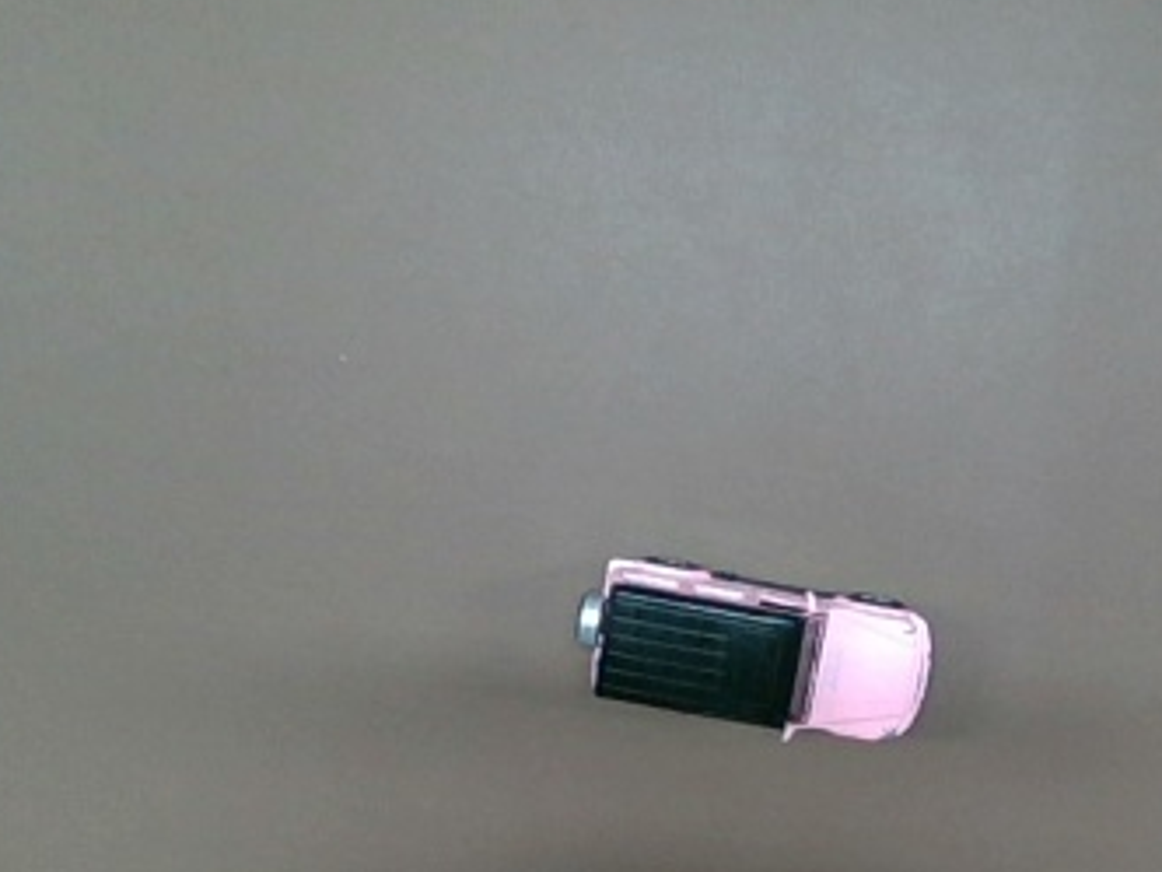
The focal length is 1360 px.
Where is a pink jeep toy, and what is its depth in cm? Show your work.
Position in the image: (705, 642)
Edges: (740, 718), (764, 583)
Size in the image = √((764 - 740)² + (718 - 583)²) = 137 px
True size ≈ 4.8 cm
Depth = focal length × true size / size in the image = 1360 × 4.8 / 137 = 47.6 cm
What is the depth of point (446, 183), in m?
0.501
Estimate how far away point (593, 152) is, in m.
0.498
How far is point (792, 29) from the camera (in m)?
0.488
